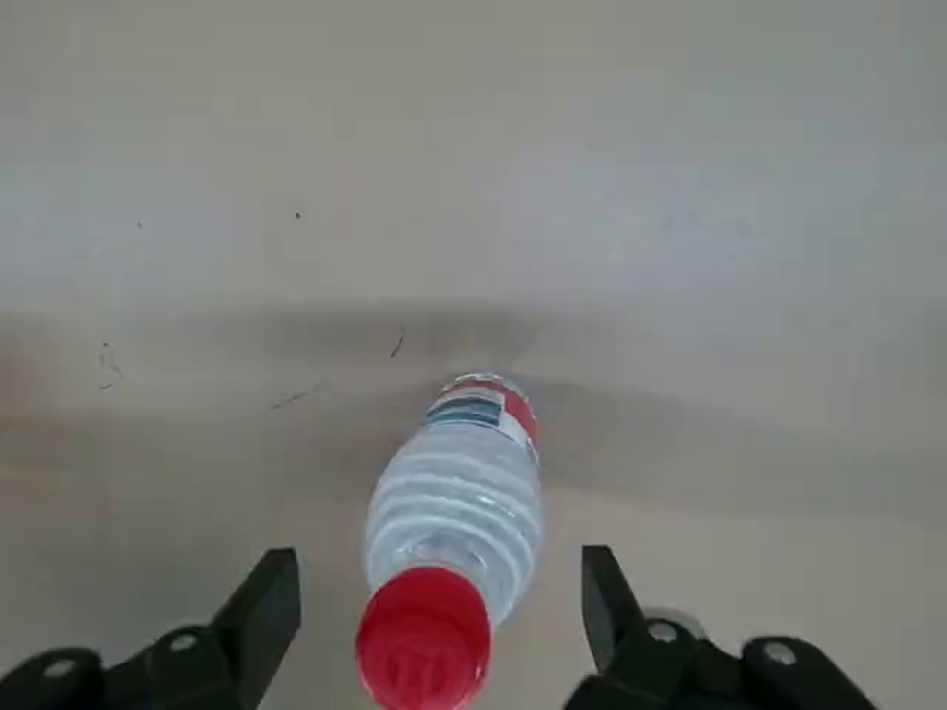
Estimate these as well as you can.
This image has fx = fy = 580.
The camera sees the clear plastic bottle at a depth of 165 mm.
